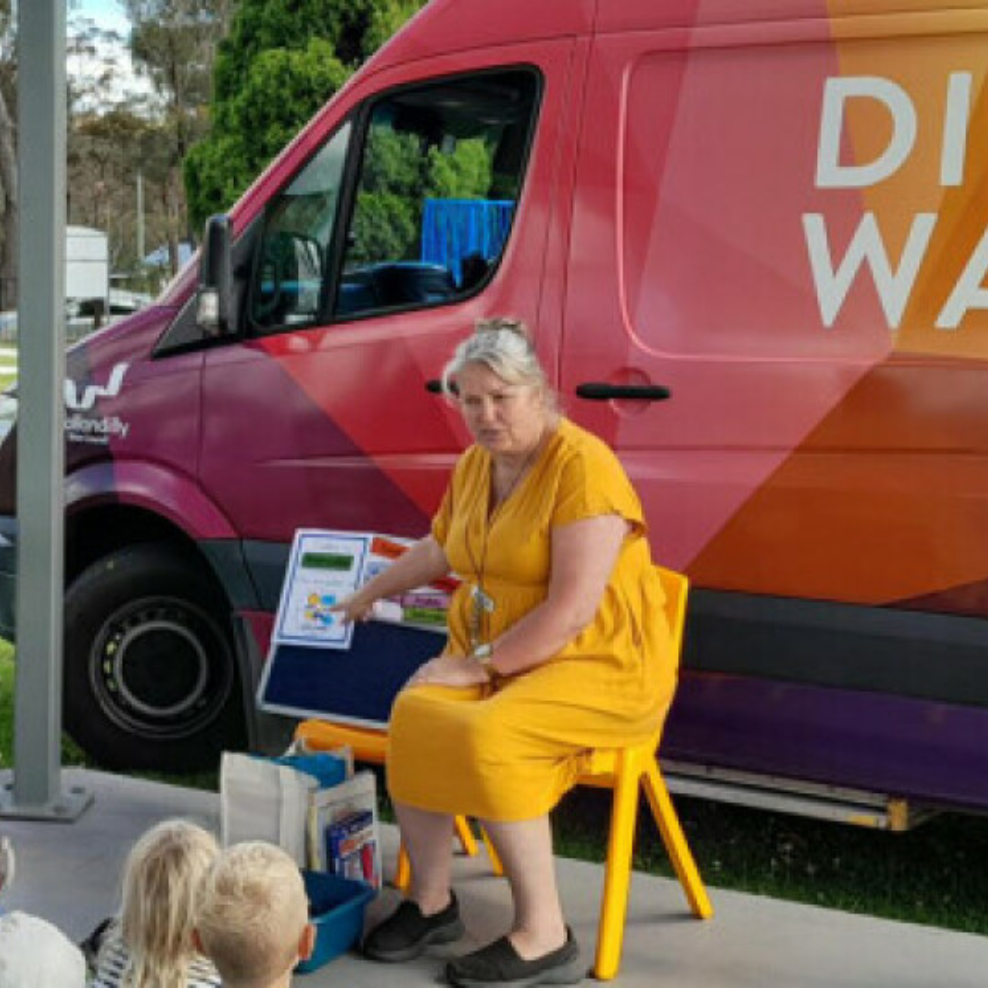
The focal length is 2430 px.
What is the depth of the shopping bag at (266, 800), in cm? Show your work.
Edges: (222, 754), (304, 863)
Actual size ≈ 28.5 cm
Apparent size = sqrt((304 - 222)^2 + (863 - 754)^2) = 136 px
Depth = focal length * actual size / apparent size = 2430 * 28.5 / 136 = 509.2 cm
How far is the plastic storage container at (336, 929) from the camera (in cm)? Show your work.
Edges: (314, 871), (314, 972)
Actual size ≈ 20.1 cm
Apparent size = 972 - 871 = 101 px
Depth = focal length * actual size / apparent size = 2430 * 20.1 / 101 = 483.6 cm
